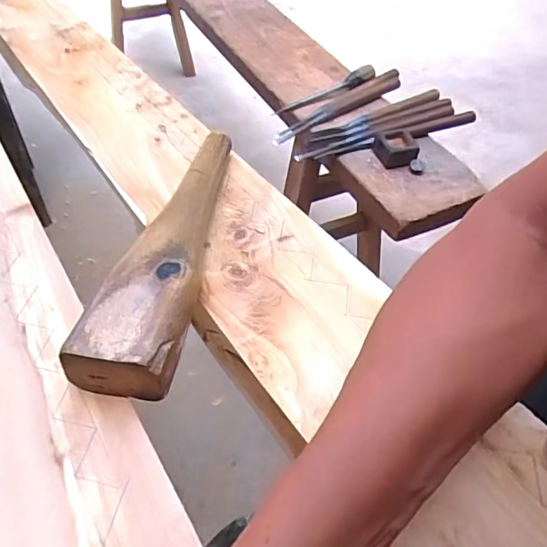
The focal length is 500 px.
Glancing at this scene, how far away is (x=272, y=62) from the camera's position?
85.6 centimetres

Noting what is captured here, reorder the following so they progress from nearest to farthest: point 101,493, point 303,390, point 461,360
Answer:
1. point 461,360
2. point 101,493
3. point 303,390

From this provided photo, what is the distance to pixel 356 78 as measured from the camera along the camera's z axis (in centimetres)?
80.0

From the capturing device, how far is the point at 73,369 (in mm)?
317

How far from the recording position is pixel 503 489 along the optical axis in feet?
0.98

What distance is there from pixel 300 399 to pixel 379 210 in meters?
0.35

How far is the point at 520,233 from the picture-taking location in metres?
0.26

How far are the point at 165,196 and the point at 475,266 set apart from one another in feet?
1.00

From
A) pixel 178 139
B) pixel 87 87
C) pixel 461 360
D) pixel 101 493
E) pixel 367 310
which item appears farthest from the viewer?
pixel 87 87

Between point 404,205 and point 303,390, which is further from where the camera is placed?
point 404,205

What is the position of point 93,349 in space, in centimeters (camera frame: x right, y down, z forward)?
(-10.9, 4.6, 30.5)

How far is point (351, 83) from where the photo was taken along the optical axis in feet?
2.62

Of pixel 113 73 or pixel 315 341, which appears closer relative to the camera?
pixel 315 341

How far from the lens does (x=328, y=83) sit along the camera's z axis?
2.731 feet

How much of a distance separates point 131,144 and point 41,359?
25.9cm

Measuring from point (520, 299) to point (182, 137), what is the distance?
390mm

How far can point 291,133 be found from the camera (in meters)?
0.74

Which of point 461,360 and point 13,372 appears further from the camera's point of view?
point 13,372

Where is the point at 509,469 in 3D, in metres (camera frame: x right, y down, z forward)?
(0.143, 0.119, 0.307)

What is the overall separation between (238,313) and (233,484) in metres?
0.61

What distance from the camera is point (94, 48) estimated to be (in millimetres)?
666

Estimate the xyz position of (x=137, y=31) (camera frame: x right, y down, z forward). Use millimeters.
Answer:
(-479, -853, 1783)

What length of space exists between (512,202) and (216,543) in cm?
74.5
